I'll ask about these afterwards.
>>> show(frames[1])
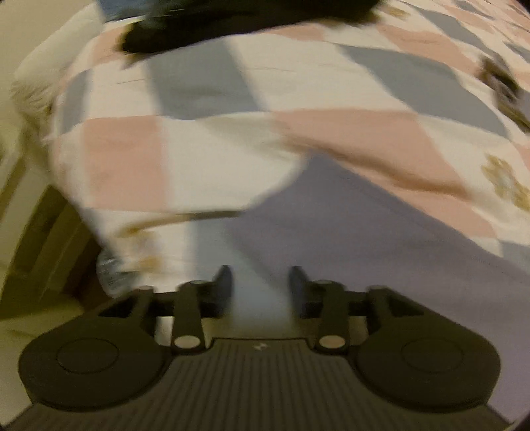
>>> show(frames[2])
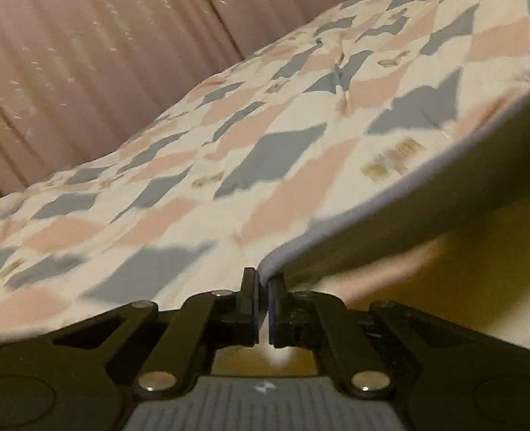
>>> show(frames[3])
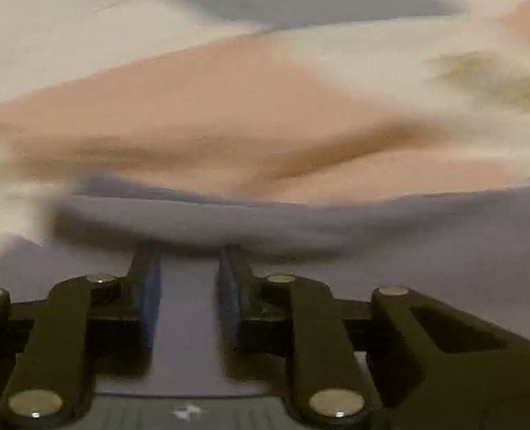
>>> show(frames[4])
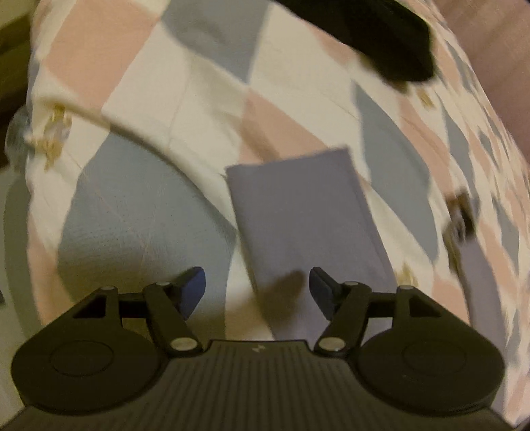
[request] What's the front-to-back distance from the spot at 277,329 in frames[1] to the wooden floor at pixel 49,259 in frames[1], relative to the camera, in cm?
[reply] 56.2
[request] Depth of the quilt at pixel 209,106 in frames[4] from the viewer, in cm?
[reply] 17.3
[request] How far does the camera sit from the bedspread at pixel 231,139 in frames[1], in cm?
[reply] 20.5
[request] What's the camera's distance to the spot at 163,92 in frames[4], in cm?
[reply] 16.5
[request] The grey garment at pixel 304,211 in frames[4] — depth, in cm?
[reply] 17.3
